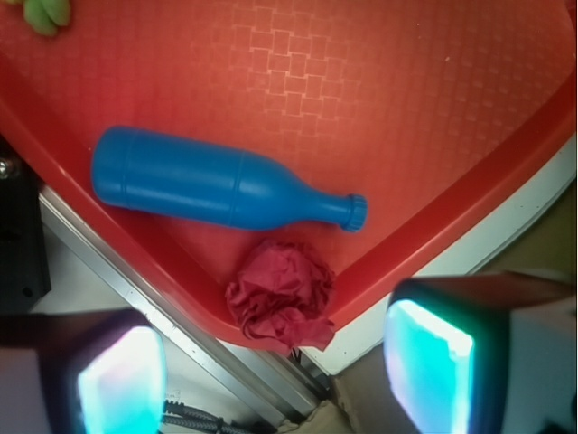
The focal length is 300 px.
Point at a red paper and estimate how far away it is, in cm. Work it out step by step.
Position in the image: (282, 291)
Edge pixels: (279, 351), (281, 242)
Size in the image = √((281 - 279)² + (351 - 242)²) = 109 px
True size ≈ 4.4 cm
Distance = focal length × true size / size in the image = 300 × 4.4 / 109 = 12.1 cm
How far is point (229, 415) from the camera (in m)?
0.185
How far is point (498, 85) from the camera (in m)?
0.140
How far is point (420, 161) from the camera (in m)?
0.148
